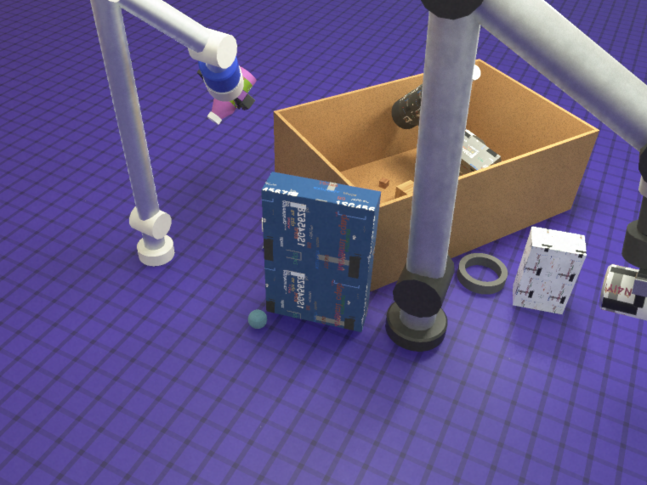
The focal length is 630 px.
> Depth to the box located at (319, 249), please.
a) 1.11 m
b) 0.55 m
a)
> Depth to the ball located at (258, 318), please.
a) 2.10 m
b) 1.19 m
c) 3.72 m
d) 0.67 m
b)
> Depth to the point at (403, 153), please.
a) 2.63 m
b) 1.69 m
b)
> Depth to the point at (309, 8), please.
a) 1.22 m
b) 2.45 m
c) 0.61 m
b)
